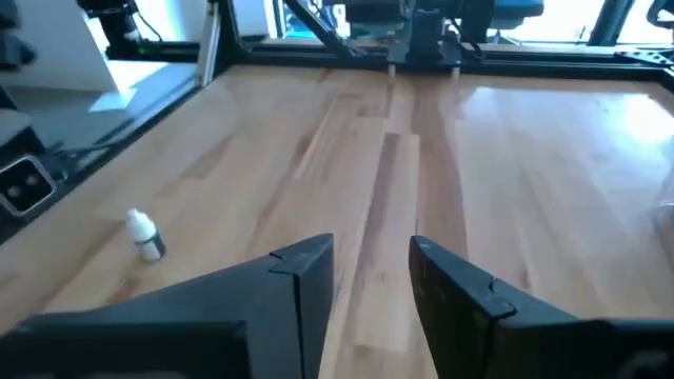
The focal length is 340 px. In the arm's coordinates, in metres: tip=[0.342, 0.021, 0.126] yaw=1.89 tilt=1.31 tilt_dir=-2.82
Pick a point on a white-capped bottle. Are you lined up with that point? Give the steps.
White-capped bottle: pixel (141, 227)
Where the gripper would land if lowered vertically: below the image
Gap right in the image ≈ -0.172 m
Gap up in the image ≈ 0.120 m
Image right, in the arm's axes = (cos(yaw), sin(yaw)) = (cos(1.89), sin(1.89)) = (-0.314, 0.949)
Image up, in the arm's axes = (-sin(yaw), cos(yaw)) = (-0.949, -0.314)
Move = gap right × image right + gap up × image up = -0.172 × (-0.314, 0.949) + 0.120 × (-0.949, -0.314) = (-0.060, -0.201) m
Target = tip + move = (0.342, 0.021) + (-0.060, -0.201) = (0.282, -0.180) m
Distance to move = √((-0.060)² + (-0.201)²) = 0.210 m
Lined up (within 0.02 m)? 0.210 ≥ 0.02, so no
